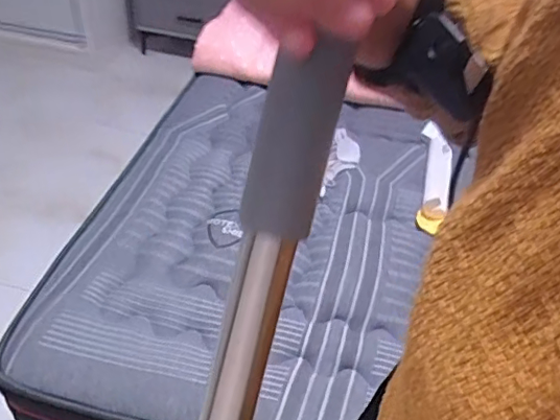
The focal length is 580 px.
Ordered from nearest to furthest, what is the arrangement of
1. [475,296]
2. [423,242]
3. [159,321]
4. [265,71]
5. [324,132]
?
1. [324,132]
2. [475,296]
3. [159,321]
4. [423,242]
5. [265,71]

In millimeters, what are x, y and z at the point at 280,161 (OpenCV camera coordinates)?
(0, -20, 241)

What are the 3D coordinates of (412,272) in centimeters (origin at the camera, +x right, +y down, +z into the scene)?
(22.8, 10.7, 100.8)

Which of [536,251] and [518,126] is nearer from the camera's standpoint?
[536,251]

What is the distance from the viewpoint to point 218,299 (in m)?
0.983

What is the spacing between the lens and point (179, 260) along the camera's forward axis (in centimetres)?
104.6

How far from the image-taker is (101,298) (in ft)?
3.187

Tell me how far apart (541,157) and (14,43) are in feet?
8.222

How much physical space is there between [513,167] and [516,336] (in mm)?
76

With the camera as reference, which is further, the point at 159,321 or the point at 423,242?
the point at 423,242

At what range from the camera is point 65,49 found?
2145mm

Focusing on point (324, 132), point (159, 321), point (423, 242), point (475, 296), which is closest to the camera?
point (324, 132)

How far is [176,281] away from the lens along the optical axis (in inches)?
39.98

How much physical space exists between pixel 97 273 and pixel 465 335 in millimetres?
839

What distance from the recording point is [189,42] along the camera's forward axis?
2330 millimetres

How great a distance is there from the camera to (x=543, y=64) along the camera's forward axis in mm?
270

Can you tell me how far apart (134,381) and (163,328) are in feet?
0.336

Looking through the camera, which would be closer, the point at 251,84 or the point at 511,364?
the point at 511,364

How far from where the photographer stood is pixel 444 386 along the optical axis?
0.836ft

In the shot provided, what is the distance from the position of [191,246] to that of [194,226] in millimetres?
56

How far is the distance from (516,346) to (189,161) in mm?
1042

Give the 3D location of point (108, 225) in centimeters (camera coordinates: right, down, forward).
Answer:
(-31.6, 2.8, 107.3)

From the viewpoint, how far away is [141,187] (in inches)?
45.05
